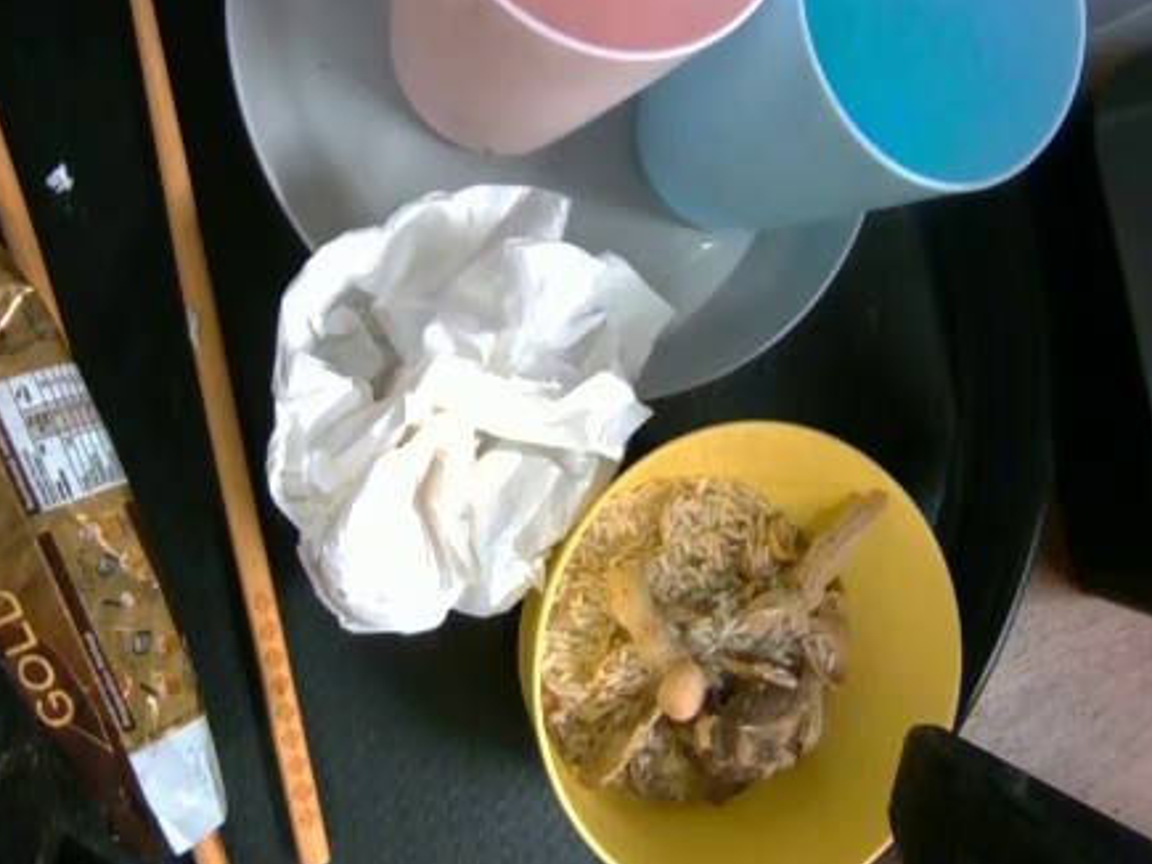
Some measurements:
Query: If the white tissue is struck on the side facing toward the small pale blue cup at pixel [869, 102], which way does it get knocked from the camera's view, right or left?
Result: left
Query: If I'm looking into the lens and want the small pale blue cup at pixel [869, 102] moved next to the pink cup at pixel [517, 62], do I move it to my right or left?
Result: right
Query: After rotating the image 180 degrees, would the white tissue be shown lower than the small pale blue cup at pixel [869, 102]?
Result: no
